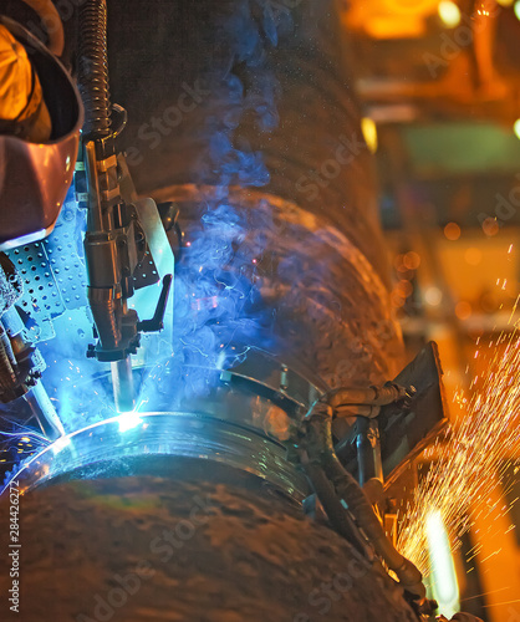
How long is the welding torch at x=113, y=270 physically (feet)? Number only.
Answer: 1.1
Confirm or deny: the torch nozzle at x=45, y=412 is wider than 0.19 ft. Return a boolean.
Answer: false
